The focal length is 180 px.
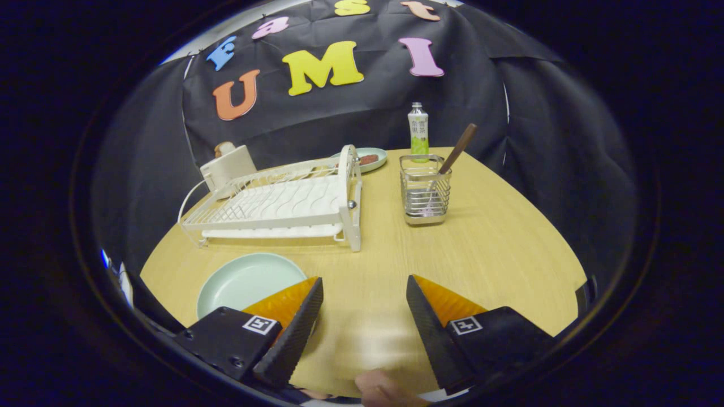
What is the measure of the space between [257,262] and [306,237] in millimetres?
99

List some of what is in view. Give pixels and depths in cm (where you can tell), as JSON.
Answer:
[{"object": "plate", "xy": [245, 281], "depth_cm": 20.3}, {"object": "basket", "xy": [426, 191]}, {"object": "spoon", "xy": [458, 148], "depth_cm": 21.2}, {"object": "empty rack", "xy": [283, 203], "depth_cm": 39.0}]

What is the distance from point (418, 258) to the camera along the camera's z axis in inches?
8.95

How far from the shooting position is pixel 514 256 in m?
0.185

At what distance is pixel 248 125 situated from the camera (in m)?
0.660

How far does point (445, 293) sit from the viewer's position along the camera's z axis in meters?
0.104

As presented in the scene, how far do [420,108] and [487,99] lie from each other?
1.638 feet

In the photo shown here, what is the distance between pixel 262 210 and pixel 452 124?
804 millimetres

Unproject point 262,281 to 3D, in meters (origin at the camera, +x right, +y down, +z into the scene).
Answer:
(-0.147, 0.118, 0.204)

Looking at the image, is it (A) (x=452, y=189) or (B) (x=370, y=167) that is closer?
(A) (x=452, y=189)

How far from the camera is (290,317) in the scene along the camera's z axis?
0.078 m

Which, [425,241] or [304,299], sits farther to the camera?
[425,241]

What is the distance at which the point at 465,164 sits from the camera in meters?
0.487

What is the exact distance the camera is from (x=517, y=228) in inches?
8.94

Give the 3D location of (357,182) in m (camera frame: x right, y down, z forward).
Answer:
(-0.021, -0.067, 0.408)

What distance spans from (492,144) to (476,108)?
8.44 inches

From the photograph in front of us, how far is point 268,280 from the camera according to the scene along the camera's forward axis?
0.677ft
